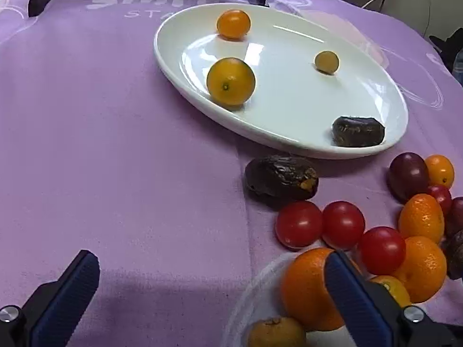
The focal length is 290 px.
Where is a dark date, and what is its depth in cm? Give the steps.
Pixel: (281, 177)
Edges: (244, 180), (318, 180)
Size in pixels = 318 - 244 = 74 px
Physical size ≈ 4.4 cm
Depth = focal length · physical size / size in pixels = 290 · 4.4 / 74 = 17.2 cm
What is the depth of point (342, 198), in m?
0.200
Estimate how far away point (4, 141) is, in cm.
18.2
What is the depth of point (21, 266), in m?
0.135
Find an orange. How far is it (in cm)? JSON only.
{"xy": [304, 289], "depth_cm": 12.4}
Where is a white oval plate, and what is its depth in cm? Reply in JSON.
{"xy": [380, 90], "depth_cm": 27.4}
